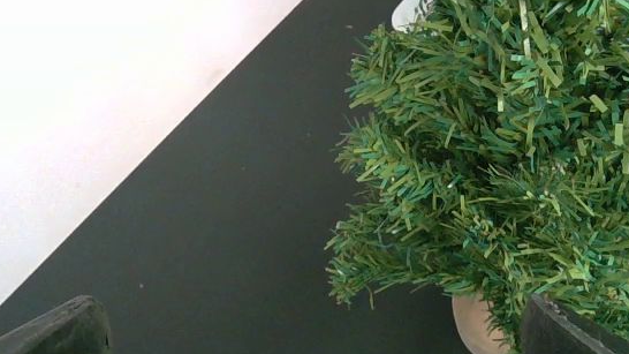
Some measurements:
* **the foliage forward separation from fingertips along the gripper's pointing direction (centimetres):** 10.3
* **the foliage sideways correction (centimetres):** 8.2 to the right
